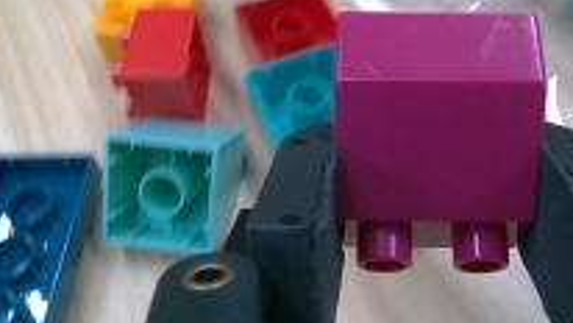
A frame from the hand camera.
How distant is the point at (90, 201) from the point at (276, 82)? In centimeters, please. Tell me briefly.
Roughly 6.6 centimeters in a straight line.

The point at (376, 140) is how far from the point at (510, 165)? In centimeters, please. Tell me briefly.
Best guess: 2.1 centimeters.

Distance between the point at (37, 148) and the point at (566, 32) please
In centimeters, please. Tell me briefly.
approx 19.8 centimeters

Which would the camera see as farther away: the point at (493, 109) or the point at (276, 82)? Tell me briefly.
Probably the point at (276, 82).

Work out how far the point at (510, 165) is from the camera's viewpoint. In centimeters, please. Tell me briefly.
Close to 9.0 centimeters.

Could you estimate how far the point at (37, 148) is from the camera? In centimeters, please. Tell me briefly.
Somewhere near 21.3 centimeters.

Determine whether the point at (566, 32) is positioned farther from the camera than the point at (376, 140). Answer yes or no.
Yes.

